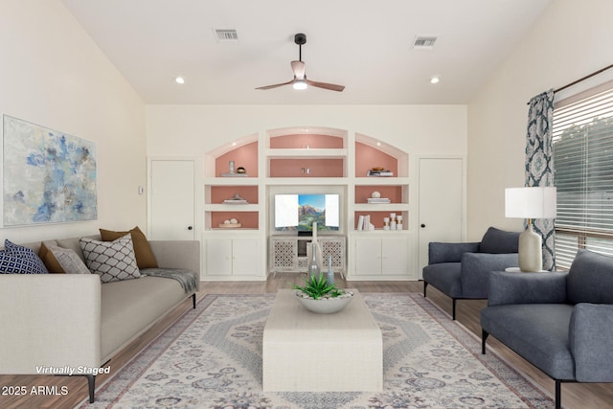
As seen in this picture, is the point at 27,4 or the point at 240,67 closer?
the point at 27,4

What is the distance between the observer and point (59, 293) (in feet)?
7.07

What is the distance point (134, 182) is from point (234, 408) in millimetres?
3927

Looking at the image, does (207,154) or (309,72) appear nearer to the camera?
(309,72)

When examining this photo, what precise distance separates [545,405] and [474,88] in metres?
4.18

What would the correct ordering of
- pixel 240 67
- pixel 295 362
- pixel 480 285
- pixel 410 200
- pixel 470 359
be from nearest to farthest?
pixel 295 362 < pixel 470 359 < pixel 480 285 < pixel 240 67 < pixel 410 200

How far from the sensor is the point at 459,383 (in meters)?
2.38

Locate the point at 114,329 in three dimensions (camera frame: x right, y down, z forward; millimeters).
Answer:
(-1228, 796, 2404)

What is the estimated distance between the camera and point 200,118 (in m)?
5.58

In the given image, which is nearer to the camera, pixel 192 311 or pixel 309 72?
pixel 192 311

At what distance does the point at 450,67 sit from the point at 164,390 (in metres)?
4.55

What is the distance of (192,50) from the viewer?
4.34 metres

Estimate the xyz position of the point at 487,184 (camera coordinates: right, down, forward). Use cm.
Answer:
(241, -27, 501)

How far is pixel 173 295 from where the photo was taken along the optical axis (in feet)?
11.5

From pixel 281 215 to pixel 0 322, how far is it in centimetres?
421

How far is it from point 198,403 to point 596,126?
12.4ft

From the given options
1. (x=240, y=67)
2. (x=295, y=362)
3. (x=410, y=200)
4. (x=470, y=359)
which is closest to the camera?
(x=295, y=362)

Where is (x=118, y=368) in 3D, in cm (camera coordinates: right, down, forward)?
(-132, 115, 263)

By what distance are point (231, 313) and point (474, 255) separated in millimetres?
2501

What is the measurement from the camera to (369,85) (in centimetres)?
505

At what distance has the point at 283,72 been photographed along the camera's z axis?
187 inches

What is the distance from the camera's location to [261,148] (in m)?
5.57

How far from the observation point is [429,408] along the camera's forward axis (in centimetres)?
209
